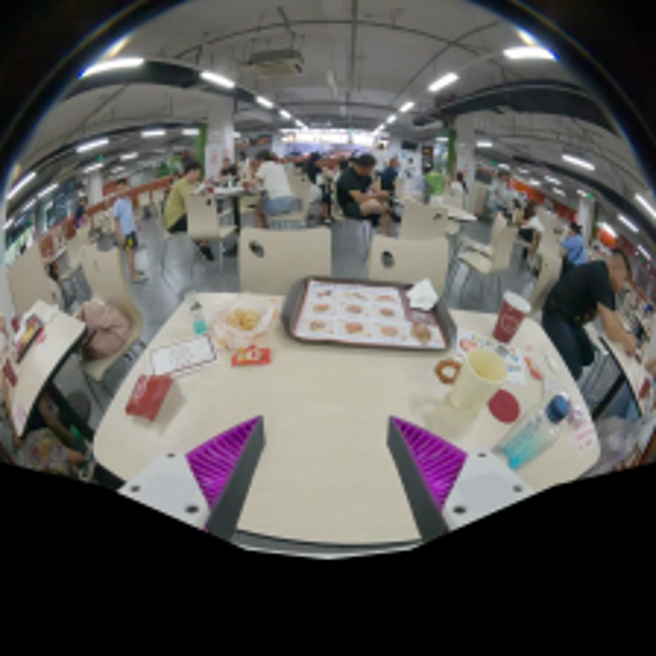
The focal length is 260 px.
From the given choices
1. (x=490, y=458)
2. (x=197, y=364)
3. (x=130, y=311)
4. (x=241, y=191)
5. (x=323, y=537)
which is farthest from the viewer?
(x=241, y=191)

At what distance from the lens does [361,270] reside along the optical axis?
256.8 cm

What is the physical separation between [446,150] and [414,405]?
6.899 m

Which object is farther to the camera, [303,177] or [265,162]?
[303,177]

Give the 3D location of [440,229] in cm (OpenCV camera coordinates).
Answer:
(82.7, -72.1, 168.3)

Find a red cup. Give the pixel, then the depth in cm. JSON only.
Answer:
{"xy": [513, 314], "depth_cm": 53.1}

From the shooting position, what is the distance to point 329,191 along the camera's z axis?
331.9 centimetres

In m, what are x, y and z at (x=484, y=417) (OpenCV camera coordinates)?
(0.306, 0.179, 0.414)

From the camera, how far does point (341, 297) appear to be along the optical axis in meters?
0.714

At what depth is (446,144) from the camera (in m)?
4.707

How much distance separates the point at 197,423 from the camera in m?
0.386

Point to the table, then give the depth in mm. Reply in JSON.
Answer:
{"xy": [323, 411], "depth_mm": 430}

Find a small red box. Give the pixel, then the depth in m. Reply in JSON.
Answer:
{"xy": [150, 396], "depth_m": 0.371}

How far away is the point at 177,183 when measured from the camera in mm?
2014

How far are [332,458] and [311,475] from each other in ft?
0.144

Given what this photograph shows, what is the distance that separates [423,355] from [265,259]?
2.151ft

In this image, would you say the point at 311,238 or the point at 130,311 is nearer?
the point at 311,238

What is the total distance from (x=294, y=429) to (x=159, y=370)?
0.325m

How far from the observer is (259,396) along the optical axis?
0.447 meters

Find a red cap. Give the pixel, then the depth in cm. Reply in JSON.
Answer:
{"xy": [499, 411], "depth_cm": 42.0}

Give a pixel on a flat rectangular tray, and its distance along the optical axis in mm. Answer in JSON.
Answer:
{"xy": [367, 314], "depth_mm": 648}

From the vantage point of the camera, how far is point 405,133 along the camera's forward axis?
544.9 cm
